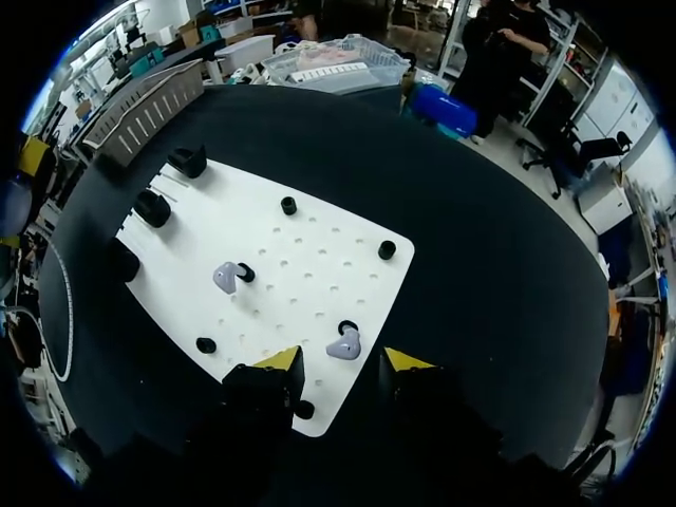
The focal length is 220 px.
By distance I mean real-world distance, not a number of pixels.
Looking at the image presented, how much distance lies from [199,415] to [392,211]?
0.234 meters

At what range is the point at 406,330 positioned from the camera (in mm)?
149

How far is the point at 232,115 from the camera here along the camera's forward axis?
0.761ft

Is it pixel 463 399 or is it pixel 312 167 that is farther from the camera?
pixel 312 167

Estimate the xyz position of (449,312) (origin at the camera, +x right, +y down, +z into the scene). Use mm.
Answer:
(81, 36, 153)

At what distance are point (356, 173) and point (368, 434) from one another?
8.45 inches

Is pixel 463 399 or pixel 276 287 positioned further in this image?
pixel 276 287

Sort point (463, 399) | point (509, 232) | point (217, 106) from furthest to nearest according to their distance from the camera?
point (217, 106), point (509, 232), point (463, 399)

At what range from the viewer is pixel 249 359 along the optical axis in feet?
0.430

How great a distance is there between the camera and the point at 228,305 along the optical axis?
0.468 feet

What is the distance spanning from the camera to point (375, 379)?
13.6 cm

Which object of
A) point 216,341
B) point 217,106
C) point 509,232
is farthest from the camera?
point 217,106

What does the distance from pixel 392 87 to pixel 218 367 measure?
716 millimetres

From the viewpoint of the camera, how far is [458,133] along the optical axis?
86.8 cm

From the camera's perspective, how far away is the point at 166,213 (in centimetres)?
15.5

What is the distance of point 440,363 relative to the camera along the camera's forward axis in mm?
141

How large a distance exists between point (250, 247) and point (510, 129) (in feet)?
8.868

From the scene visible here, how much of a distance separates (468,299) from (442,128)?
1.080 meters

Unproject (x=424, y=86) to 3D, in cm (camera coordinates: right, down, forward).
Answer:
(42.7, -94.0, 82.8)

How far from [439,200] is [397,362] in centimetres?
15.6

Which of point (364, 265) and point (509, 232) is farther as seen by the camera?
point (509, 232)

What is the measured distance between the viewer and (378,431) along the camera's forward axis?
0.123 m

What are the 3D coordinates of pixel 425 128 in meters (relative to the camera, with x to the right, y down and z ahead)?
(0.103, -0.170, 0.226)
